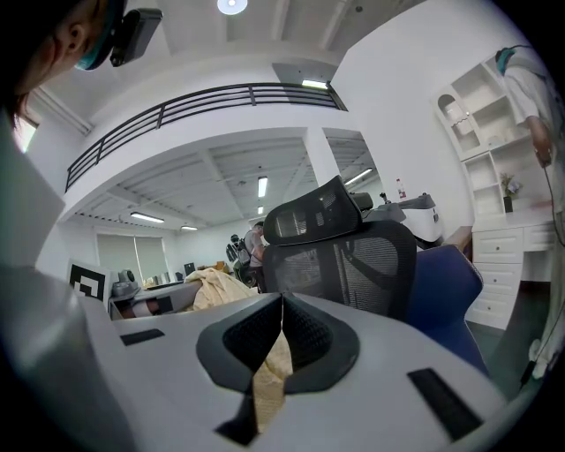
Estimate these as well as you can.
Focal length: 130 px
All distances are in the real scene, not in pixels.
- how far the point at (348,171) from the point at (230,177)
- 3313 millimetres
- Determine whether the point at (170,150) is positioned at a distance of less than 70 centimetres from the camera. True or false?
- false
